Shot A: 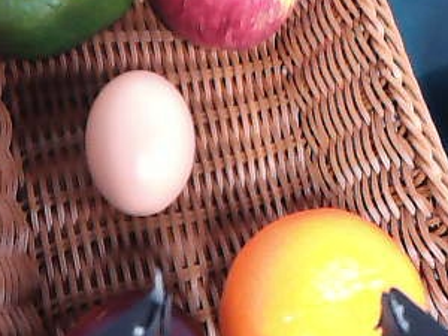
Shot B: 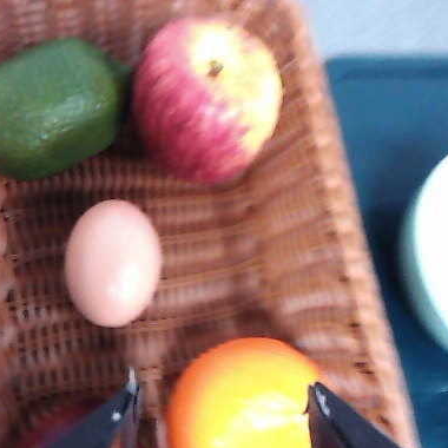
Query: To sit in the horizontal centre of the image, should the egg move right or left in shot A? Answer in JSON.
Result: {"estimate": "right"}
